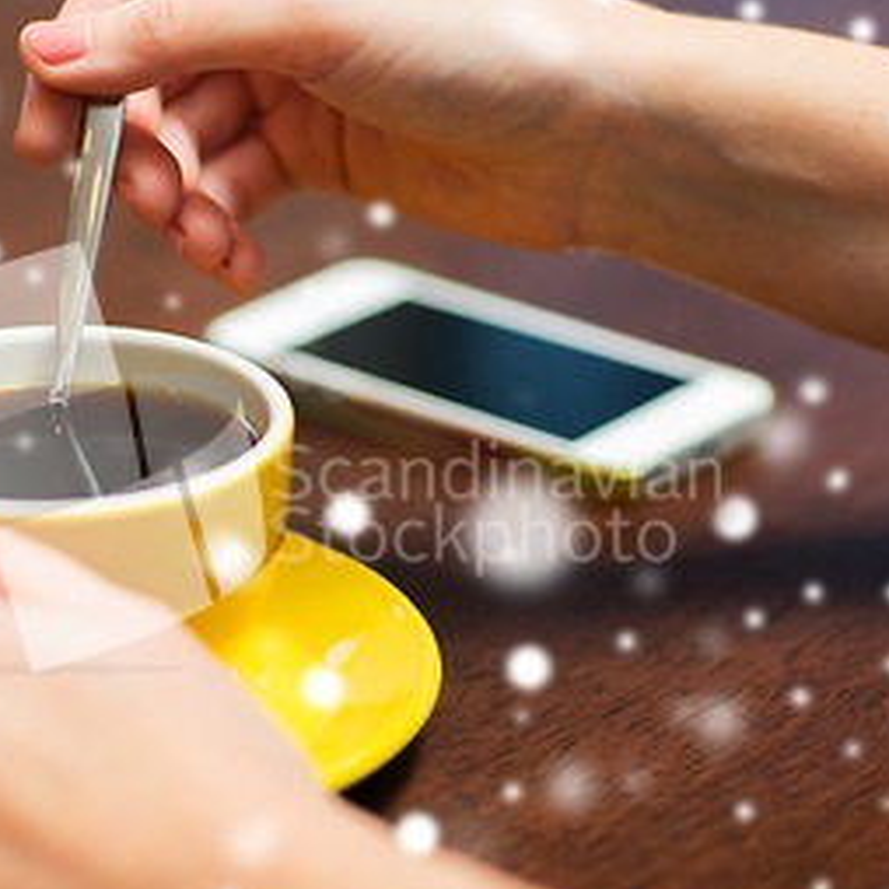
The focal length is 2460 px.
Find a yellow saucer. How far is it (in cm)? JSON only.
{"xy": [267, 656], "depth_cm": 44.6}
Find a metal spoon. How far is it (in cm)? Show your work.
Pixel: (82, 267)
Edge pixels: (85, 488), (99, 103)
Size in pixels = √((99 - 85)² + (488 - 103)²) = 385 px
Physical size ≈ 7.8 cm
Distance from the camera = focal length × physical size / size in pixels = 2460 × 7.8 / 385 = 49.8 cm
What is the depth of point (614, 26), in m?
0.54
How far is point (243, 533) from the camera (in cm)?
42.6
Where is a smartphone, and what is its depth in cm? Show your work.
Pixel: (495, 372)
Edge pixels: (215, 323), (754, 421)
Size in pixels = √((754 - 215)² + (421 - 323)²) = 548 px
Physical size ≈ 12.3 cm
Distance from the camera = focal length × physical size / size in pixels = 2460 × 12.3 / 548 = 55.2 cm
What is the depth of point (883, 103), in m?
0.51
